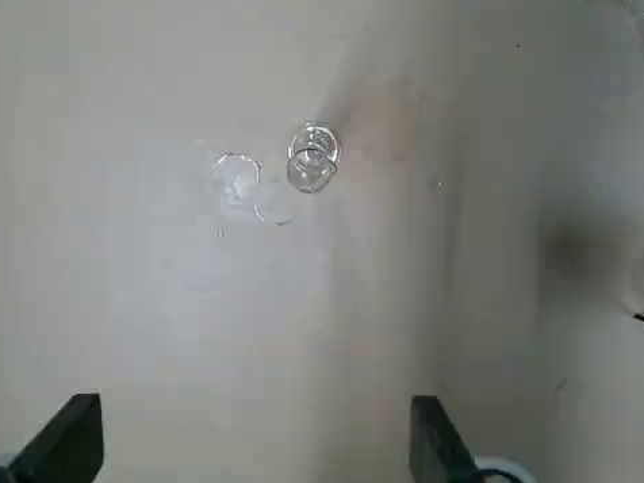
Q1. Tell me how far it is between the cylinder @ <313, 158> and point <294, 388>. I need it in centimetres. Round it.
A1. 28 centimeters.

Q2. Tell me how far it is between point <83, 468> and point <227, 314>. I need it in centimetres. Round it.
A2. 50 centimeters.

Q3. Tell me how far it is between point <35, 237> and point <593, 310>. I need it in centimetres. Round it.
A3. 66 centimeters.

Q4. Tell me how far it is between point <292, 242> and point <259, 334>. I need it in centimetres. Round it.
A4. 12 centimeters.

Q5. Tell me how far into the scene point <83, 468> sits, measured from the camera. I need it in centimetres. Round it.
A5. 13 centimeters.

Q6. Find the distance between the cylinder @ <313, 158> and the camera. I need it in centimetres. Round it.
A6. 59 centimeters.

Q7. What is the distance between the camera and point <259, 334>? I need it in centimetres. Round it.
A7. 63 centimeters.

